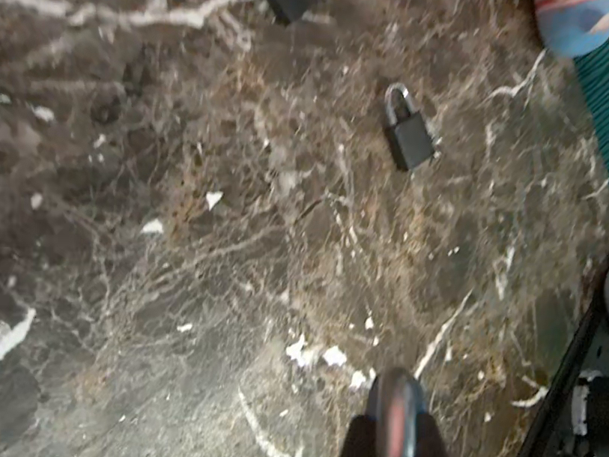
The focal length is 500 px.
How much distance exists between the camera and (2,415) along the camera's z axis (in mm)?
187

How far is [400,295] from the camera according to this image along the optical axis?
303mm

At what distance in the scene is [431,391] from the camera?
0.32 metres

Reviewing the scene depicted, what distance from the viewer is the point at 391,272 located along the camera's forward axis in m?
0.30

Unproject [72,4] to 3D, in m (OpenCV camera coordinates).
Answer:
(-0.087, -0.081, 0.201)

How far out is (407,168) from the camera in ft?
0.99

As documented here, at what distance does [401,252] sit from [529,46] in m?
0.27

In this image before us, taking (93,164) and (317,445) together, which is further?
(317,445)

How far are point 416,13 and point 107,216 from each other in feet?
0.79

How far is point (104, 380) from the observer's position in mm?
205

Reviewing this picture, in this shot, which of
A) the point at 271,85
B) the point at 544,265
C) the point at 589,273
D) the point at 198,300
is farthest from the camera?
the point at 589,273

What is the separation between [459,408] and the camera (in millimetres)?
332

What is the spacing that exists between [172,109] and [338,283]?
117 millimetres

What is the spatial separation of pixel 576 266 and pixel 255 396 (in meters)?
0.36

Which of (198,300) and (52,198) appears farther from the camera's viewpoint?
(198,300)

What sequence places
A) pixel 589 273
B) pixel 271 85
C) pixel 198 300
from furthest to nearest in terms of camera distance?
pixel 589 273 > pixel 271 85 > pixel 198 300

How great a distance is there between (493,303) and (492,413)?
6.9 centimetres

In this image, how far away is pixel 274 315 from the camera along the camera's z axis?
0.819ft

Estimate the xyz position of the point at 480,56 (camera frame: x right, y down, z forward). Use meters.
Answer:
(0.145, -0.133, 0.385)

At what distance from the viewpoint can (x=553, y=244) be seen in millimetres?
436

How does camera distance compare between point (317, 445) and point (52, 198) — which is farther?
point (317, 445)

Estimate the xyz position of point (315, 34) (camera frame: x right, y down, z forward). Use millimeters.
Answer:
(7, -103, 275)
